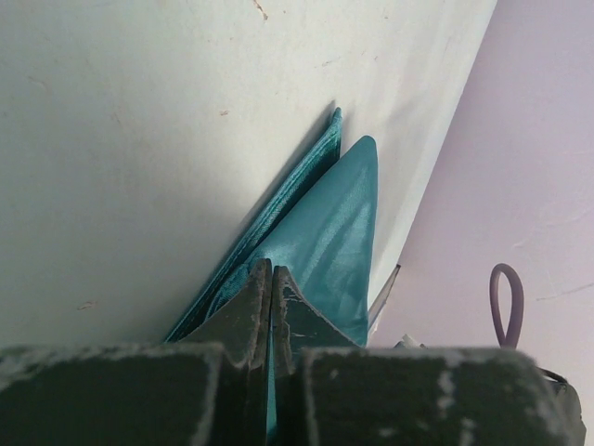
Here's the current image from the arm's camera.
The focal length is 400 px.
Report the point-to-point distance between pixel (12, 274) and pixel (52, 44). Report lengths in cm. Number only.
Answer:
3.7
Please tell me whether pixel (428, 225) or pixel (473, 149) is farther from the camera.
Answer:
pixel (428, 225)
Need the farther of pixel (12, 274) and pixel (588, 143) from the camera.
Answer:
pixel (588, 143)
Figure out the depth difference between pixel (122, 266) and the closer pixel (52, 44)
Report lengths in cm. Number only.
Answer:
3.2
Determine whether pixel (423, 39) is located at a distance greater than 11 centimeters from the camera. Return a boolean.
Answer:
true
